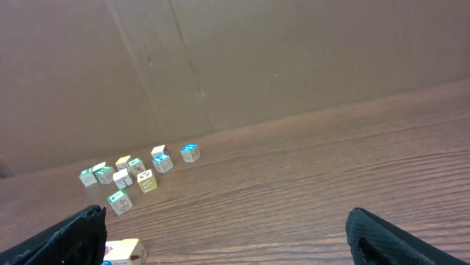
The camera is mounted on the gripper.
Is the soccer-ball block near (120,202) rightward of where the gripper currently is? no
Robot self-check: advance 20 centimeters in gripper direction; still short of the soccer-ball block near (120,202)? yes
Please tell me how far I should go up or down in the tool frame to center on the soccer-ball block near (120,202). 22.7 centimeters down
